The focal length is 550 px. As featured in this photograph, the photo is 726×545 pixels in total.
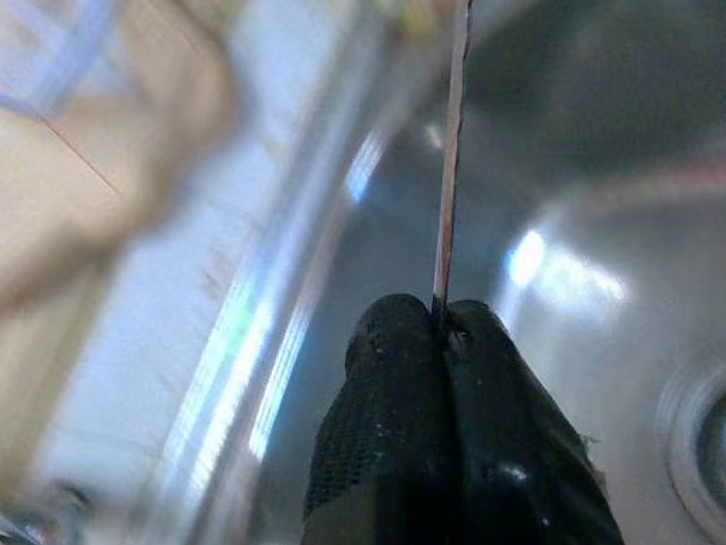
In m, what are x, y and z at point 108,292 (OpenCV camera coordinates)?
(-0.181, 0.014, 0.388)

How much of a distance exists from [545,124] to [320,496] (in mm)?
318

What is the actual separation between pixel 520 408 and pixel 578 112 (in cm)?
29.8

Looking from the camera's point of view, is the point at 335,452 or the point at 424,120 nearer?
the point at 335,452

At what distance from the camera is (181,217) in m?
0.41

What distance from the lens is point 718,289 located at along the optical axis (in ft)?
0.96

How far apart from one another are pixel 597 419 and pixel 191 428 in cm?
27.9

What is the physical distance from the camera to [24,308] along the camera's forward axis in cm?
37.2

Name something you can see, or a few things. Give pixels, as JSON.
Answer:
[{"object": "thin flat metal utensil", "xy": [453, 129]}]

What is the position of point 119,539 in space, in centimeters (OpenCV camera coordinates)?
(-17.1, 18.8, 38.1)

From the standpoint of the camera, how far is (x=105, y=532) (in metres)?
0.38

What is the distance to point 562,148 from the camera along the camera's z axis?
0.35 m

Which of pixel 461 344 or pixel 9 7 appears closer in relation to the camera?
pixel 461 344

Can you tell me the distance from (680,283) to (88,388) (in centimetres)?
39.2

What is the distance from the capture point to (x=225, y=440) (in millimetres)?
373

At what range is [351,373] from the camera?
0.08 m

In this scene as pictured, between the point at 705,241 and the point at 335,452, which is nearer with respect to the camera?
the point at 335,452

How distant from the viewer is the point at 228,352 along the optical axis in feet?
1.31
